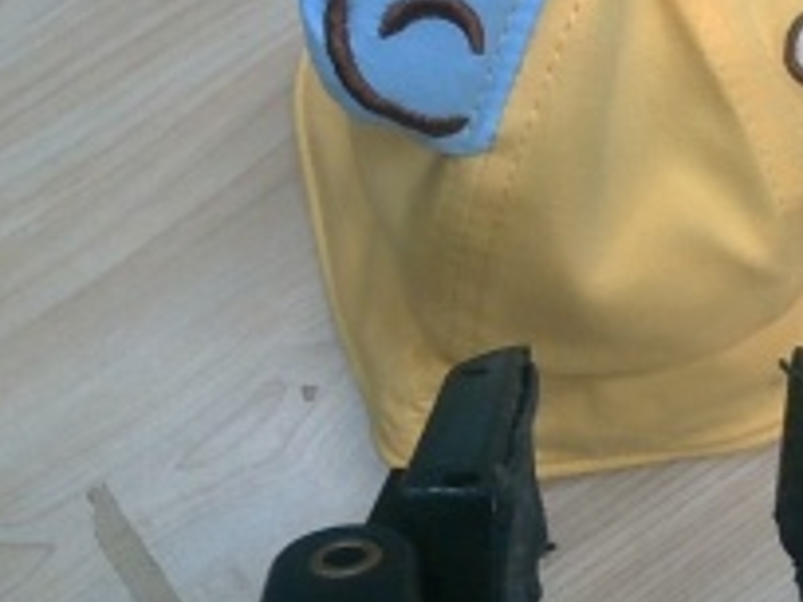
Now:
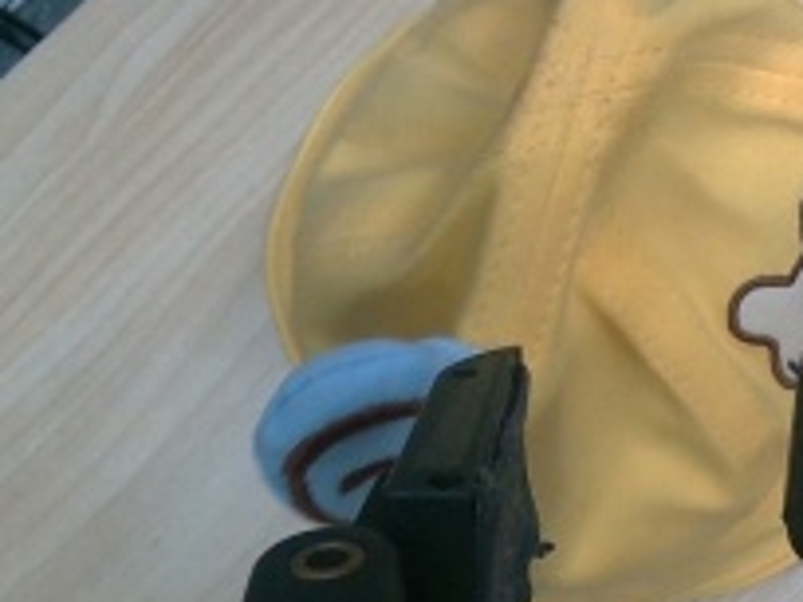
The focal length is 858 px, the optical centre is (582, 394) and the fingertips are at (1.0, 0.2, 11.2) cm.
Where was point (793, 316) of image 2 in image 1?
out of view
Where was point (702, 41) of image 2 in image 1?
out of view
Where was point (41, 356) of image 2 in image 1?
[39, 146]
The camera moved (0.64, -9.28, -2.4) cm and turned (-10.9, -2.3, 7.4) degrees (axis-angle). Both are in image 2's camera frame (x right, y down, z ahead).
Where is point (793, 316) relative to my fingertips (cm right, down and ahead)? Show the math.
In image 1: out of view, so can't triangulate
Depth ≈ 18.6 cm
Right of the camera = (x - centre x) × depth / focal length = (793 - 582) × 18.6 / 858 = 4.6 cm
Down from the camera = (y - centre y) × depth / focal length = (316 - 394) × 18.6 / 858 = -1.7 cm
Offset = (right, down, depth) - fingertips = (4.6, -1.7, 18.6) - (1.0, 0.2, 11.2) = (3.6, -1.9, 7.4) cm
Would closing now pinch that exact spot? no
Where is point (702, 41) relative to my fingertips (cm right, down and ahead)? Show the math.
In image 1: out of view, so can't triangulate
Depth ≈ 15.5 cm
Right of the camera = (x - centre x) × depth / focal length = (702 - 582) × 15.5 / 858 = 2.2 cm
Down from the camera = (y - centre y) × depth / focal length = (41 - 394) × 15.5 / 858 = -6.4 cm
Offset = (right, down, depth) - fingertips = (2.2, -6.4, 15.5) - (1.0, 0.2, 11.2) = (1.2, -6.6, 4.3) cm
Would closing now pinch that exact spot? no
